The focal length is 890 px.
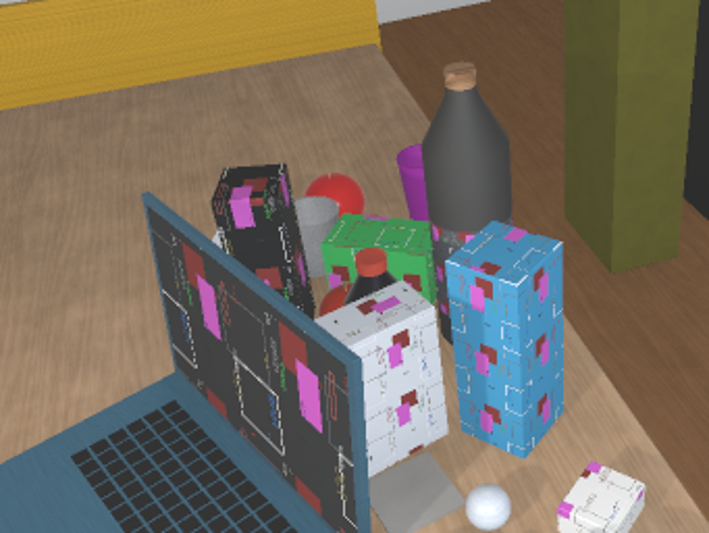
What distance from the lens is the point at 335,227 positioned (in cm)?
107.9

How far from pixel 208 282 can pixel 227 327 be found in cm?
4.4

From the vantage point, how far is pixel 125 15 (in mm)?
1655

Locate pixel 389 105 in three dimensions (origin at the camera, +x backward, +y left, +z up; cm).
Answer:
(-152.8, -6.1, 27.4)

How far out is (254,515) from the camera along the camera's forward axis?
820 mm

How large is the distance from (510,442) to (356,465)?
0.655 feet

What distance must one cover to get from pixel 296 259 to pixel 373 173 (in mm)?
383

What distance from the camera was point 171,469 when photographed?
0.882m

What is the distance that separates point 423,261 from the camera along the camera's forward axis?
101.1 centimetres

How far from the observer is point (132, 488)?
0.870 meters

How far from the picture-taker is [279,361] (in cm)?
75.4

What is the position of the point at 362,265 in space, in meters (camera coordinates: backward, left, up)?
(-0.837, -0.008, 0.001)

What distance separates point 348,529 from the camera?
0.756 metres

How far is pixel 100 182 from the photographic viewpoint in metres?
1.422

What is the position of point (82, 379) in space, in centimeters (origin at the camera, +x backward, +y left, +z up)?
(-103.5, 29.6, -12.5)
